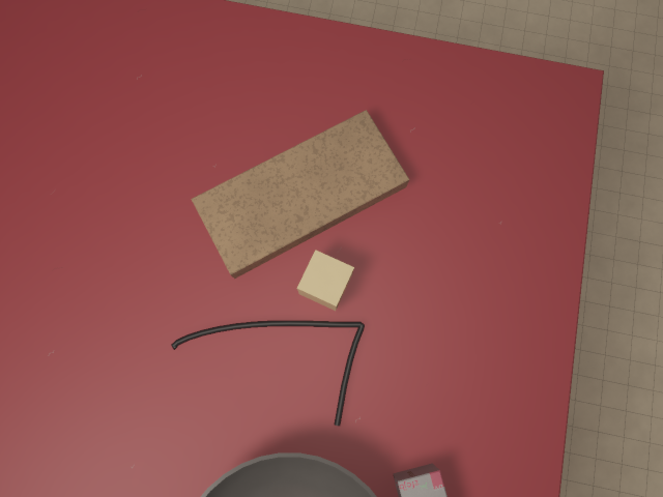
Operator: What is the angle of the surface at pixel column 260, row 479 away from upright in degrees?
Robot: About 48 degrees.
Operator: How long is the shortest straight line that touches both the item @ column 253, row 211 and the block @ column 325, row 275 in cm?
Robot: About 2 centimeters.
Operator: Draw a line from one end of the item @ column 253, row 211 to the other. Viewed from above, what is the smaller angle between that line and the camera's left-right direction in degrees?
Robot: About 29 degrees.
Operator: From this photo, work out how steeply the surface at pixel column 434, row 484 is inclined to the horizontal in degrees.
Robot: About 0 degrees.
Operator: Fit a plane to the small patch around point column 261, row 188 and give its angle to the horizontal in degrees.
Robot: About 0 degrees.
